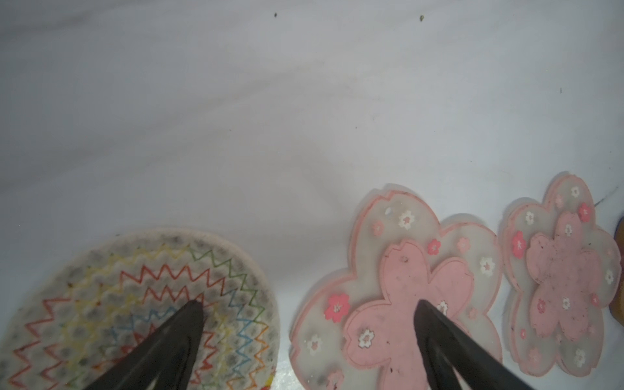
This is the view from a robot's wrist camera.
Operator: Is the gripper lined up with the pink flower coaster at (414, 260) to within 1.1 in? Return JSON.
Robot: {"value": false}
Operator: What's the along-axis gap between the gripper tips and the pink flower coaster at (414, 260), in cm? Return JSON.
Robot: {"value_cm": 4.3}
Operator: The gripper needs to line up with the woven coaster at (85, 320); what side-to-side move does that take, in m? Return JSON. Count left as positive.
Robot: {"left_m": 0.091}
